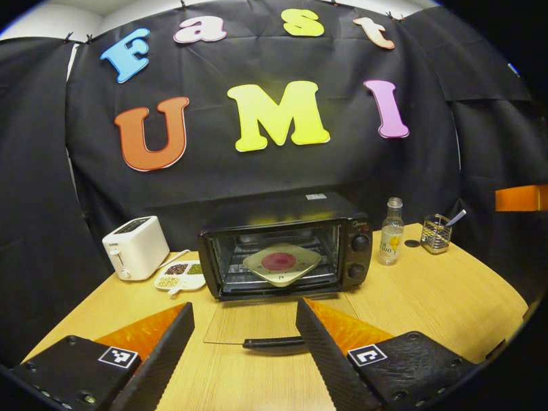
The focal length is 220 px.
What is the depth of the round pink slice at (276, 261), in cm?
46.6
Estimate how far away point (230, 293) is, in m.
0.419
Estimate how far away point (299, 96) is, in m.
0.639
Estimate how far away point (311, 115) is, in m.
0.651
